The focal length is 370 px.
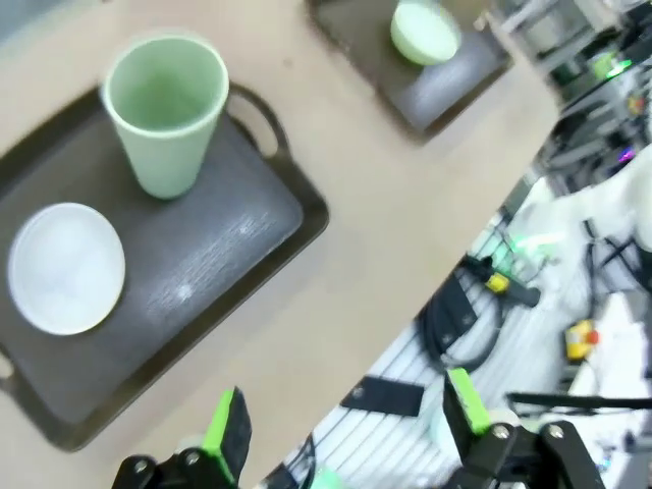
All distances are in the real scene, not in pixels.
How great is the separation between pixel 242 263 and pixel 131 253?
0.116 meters

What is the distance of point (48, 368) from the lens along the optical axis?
273 mm

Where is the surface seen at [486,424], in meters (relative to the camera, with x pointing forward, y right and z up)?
(0.092, 0.048, -0.050)

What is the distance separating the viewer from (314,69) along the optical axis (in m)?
0.472

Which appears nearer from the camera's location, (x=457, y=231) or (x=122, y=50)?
(x=122, y=50)

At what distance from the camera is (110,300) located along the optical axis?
1.009ft

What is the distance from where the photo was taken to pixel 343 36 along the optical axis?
506mm

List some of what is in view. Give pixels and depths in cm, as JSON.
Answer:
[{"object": "white bowl", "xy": [65, 266], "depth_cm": 29.0}]

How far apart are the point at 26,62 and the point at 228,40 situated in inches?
10.31

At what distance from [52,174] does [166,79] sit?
0.534ft

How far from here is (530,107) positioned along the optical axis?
77.7 centimetres

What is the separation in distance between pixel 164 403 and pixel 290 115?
1.196 ft

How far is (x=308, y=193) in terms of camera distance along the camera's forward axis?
434 mm

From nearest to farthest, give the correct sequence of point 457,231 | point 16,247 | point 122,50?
point 16,247 < point 122,50 < point 457,231

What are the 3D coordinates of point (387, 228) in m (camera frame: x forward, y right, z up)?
(0.494, 0.092, 0.032)

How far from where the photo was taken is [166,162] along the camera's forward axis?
0.257 metres

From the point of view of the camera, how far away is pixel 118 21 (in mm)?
347

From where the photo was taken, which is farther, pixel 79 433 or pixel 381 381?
pixel 381 381
